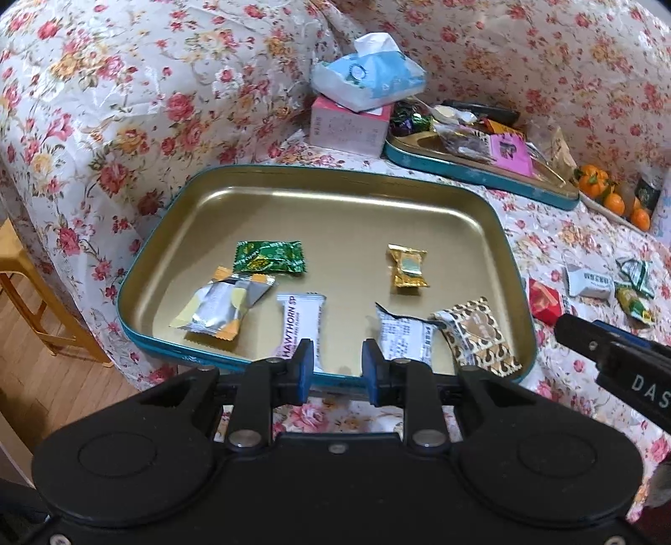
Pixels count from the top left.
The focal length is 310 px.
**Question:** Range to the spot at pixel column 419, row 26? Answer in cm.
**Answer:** About 35.1 cm.

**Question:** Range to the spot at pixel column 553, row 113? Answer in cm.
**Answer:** About 39.8 cm.

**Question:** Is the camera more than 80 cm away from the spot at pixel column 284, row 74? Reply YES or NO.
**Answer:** NO.

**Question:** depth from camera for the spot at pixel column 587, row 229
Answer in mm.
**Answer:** About 327 mm.

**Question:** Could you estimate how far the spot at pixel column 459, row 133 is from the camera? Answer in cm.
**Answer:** About 34.8 cm.

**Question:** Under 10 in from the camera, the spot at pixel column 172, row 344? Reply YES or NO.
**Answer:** YES.

